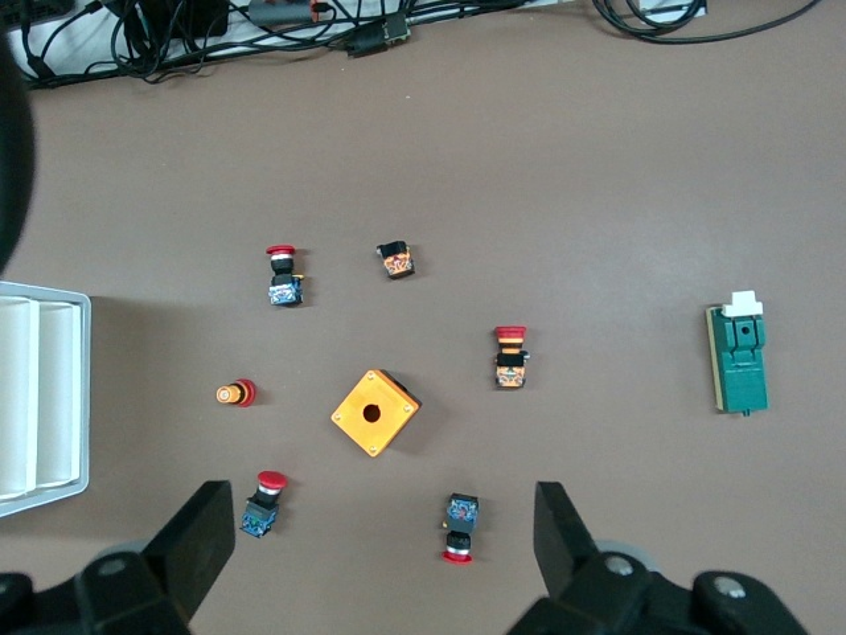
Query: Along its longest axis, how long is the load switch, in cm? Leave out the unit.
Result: 13.6
